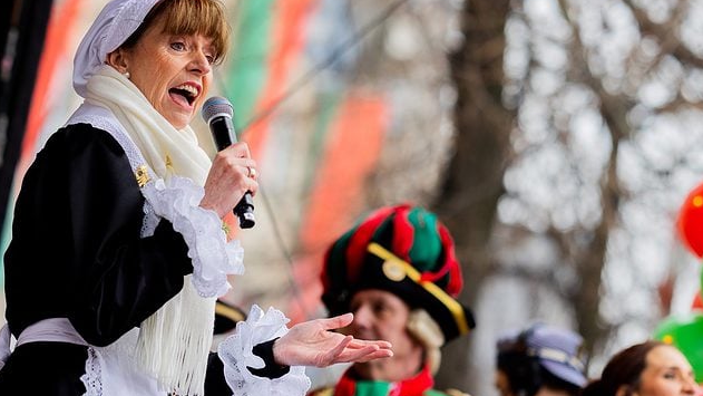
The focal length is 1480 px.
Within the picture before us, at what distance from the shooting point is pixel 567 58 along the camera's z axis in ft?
31.1

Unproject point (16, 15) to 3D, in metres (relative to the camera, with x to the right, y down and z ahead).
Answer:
(-1.20, -0.65, 5.30)

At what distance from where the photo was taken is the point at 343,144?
55.6 feet

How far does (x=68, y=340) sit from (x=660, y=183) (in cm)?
736

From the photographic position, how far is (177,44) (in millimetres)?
2696

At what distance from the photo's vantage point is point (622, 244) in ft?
31.5

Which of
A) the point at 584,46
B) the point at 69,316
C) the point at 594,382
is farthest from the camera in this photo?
the point at 584,46

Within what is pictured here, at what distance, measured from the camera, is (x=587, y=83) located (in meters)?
9.26

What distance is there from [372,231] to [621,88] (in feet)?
17.7

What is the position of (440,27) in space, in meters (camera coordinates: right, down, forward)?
(0.70, -1.34, 11.63)

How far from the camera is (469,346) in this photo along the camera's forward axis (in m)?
8.87

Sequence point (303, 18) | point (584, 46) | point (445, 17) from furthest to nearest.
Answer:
point (303, 18), point (445, 17), point (584, 46)

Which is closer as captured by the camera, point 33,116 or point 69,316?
point 69,316

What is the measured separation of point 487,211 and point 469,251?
1.07ft

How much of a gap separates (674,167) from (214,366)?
7.07m

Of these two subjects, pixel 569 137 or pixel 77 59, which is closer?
pixel 77 59

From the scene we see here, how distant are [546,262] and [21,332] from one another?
26.0 ft

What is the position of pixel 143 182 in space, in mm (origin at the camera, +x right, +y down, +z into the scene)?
(-359, -27, 2548)

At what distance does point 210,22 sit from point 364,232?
5.58ft

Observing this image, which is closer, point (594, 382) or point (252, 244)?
point (594, 382)

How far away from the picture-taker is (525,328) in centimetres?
523

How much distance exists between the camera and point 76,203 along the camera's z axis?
8.06ft

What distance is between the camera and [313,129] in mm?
17916
